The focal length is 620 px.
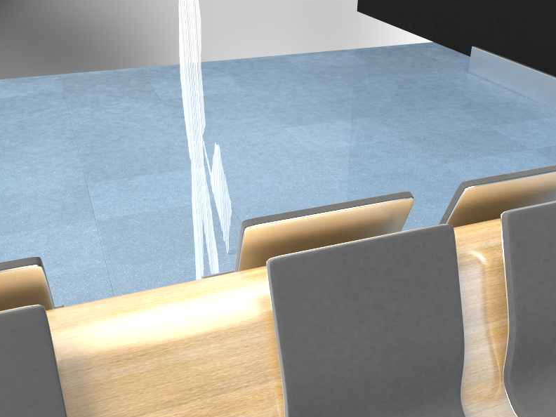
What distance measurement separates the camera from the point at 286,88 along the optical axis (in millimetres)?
5601

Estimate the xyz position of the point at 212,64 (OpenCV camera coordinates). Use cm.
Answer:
(-65, -144, 631)

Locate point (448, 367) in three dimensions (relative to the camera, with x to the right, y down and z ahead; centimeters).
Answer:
(44, 41, 158)

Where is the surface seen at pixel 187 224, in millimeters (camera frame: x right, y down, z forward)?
(-487, 90, 3382)

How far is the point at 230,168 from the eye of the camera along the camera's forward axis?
4.05 m

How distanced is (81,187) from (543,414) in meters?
2.94

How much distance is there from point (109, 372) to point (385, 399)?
2.22 feet

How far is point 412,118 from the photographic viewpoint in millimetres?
4899

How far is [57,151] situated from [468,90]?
351 cm

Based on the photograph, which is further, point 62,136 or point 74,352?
point 62,136

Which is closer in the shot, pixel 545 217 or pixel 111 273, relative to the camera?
pixel 545 217

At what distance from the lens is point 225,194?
118 inches

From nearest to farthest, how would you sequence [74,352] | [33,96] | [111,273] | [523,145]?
1. [74,352]
2. [111,273]
3. [523,145]
4. [33,96]

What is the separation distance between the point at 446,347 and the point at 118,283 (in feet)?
5.79

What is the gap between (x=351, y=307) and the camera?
1.47 meters

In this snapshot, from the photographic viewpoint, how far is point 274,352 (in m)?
1.49

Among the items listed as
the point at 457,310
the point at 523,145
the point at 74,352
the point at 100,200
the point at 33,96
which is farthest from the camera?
the point at 33,96

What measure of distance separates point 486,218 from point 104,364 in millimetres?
1209

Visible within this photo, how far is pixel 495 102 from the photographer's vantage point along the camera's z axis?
5.26m

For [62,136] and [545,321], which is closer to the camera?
[545,321]

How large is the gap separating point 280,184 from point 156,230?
87cm

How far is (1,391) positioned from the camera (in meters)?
1.23

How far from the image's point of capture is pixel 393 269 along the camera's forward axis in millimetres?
1495
